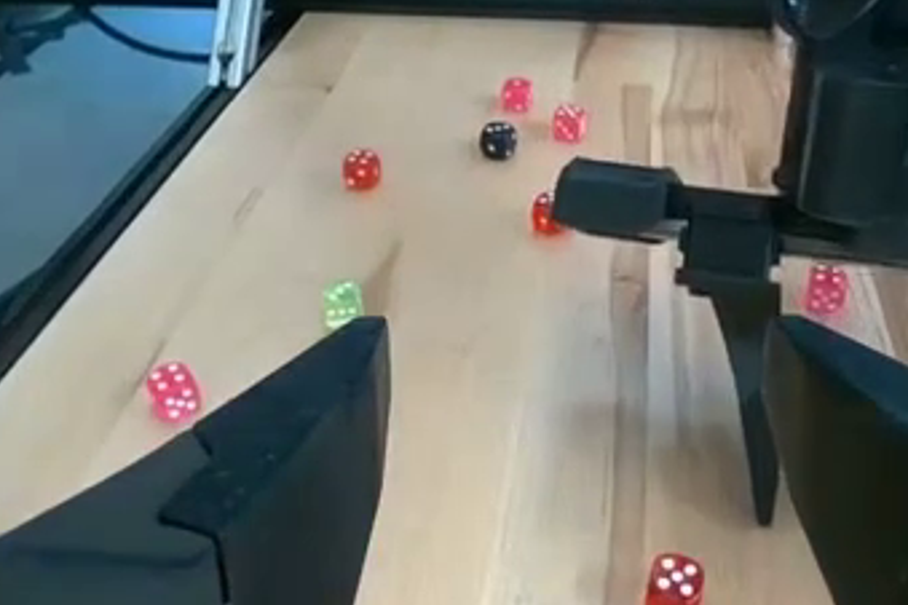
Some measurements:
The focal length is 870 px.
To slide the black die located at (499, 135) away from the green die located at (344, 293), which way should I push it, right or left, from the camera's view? right
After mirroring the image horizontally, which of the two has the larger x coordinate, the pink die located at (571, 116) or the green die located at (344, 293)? the green die
